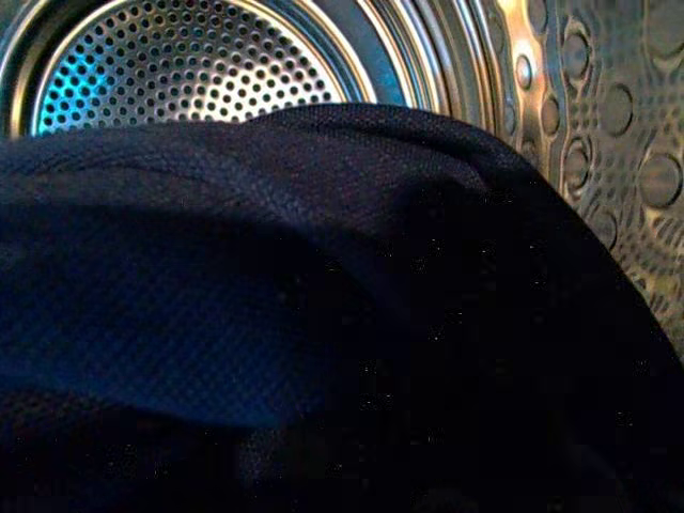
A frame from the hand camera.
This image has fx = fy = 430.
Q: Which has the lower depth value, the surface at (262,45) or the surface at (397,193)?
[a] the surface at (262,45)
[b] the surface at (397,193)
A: [b] the surface at (397,193)
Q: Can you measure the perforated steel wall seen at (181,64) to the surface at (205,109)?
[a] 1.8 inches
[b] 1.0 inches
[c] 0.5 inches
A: [a] 1.8 inches
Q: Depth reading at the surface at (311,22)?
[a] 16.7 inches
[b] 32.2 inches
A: [a] 16.7 inches
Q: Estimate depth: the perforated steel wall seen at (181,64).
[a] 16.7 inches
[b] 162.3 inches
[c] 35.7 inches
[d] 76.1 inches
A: [a] 16.7 inches
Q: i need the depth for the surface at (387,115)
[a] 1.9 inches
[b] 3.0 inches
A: [b] 3.0 inches
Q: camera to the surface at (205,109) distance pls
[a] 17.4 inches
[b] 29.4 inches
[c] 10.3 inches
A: [a] 17.4 inches
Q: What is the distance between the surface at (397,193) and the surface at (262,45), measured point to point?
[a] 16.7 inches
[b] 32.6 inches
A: [a] 16.7 inches
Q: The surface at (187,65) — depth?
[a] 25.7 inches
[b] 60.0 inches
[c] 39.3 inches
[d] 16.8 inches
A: [d] 16.8 inches
